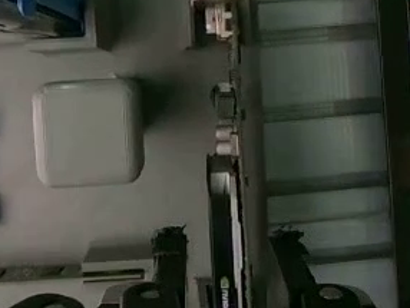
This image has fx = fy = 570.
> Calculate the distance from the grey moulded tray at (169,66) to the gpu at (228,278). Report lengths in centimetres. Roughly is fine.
Straight line: 11 centimetres.
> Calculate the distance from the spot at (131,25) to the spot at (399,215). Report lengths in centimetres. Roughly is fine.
Straight line: 17 centimetres.
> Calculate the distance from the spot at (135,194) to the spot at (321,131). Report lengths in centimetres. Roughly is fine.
Straight line: 10 centimetres.
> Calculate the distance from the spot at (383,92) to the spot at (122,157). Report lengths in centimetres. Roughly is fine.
Straight line: 18 centimetres.
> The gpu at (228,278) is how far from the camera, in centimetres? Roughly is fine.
It's roughly 23 centimetres from the lens.
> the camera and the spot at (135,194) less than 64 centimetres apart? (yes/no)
Yes.
